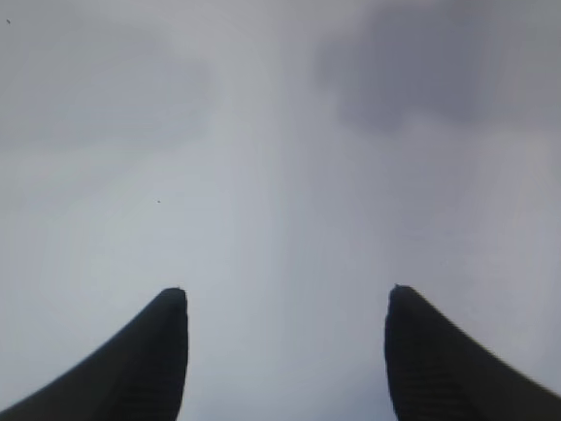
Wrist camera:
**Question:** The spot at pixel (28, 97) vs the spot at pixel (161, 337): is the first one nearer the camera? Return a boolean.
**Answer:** False

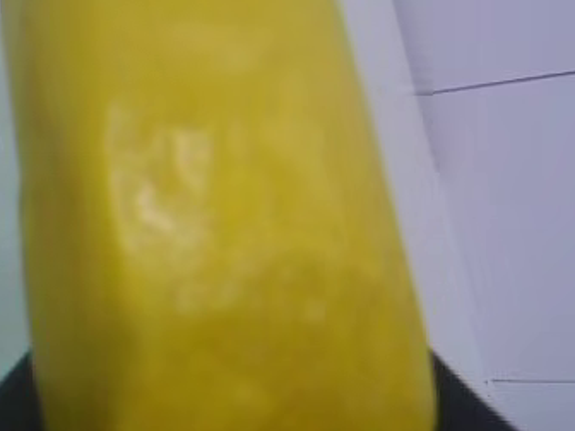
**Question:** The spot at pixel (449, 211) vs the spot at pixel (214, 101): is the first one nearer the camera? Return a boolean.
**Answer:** False

